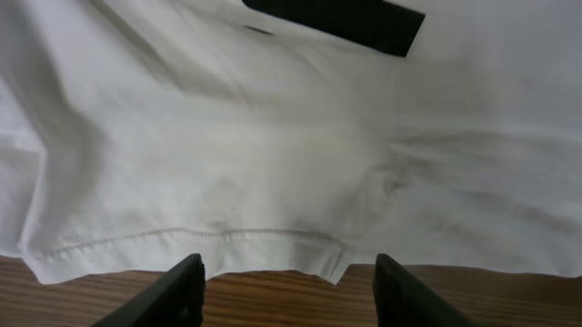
Are my fingertips within 5 centimetres of the white fabric @ [285, 150]?
Options: Yes | No
No
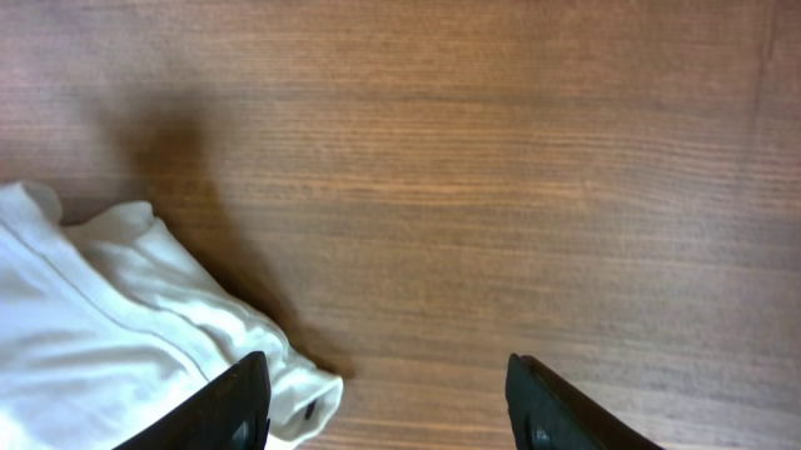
Are my fingertips within 35 centimetres of the cloth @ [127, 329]?
Options: No | Yes
Yes
